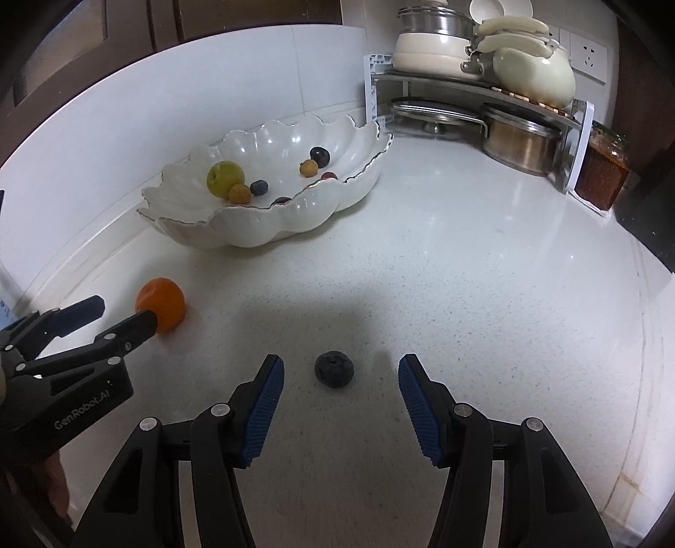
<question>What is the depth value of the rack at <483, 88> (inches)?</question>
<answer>Its depth is about 10.3 inches.</answer>
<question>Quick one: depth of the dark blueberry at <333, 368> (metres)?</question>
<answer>Its depth is about 0.139 metres.</answer>
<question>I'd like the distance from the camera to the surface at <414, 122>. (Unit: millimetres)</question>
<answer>Approximately 499 millimetres.</answer>
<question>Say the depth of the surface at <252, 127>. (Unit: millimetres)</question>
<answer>About 348 millimetres.</answer>
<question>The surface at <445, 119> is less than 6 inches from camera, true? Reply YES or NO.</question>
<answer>NO</answer>
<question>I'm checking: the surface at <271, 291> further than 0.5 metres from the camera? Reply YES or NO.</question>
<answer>NO</answer>
